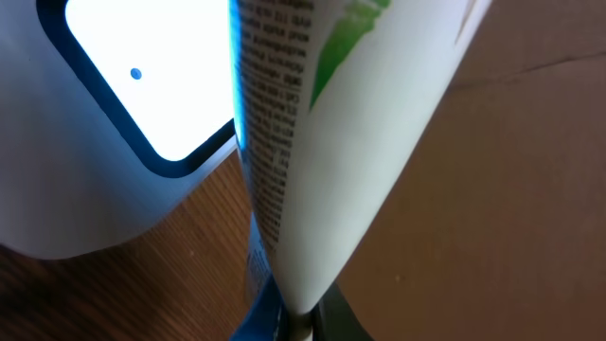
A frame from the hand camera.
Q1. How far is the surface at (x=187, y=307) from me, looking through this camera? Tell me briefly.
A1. Around 19 cm.

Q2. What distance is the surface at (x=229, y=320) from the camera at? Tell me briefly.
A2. 23 cm or so.

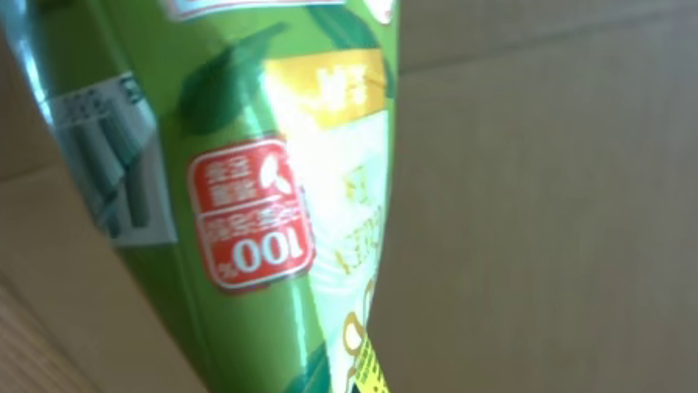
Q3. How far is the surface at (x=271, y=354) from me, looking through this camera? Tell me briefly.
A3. Around 6 cm.

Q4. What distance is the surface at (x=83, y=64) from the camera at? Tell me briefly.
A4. 6 cm or so.

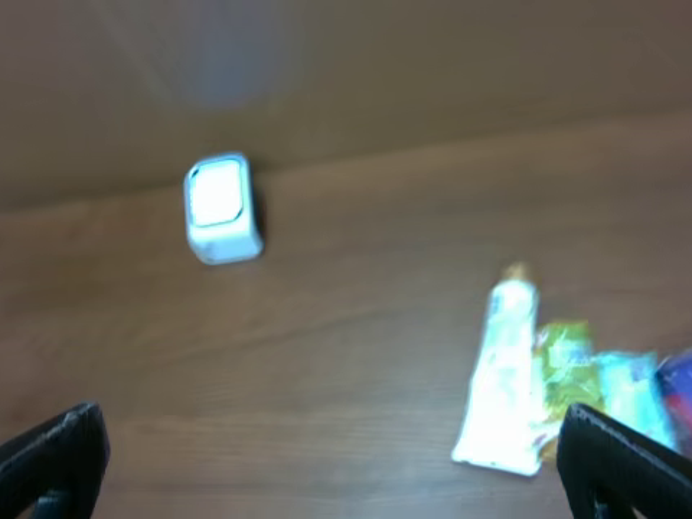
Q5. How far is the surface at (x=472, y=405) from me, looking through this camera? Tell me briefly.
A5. Around 49 cm.

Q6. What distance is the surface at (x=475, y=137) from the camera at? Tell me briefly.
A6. 69 cm or so.

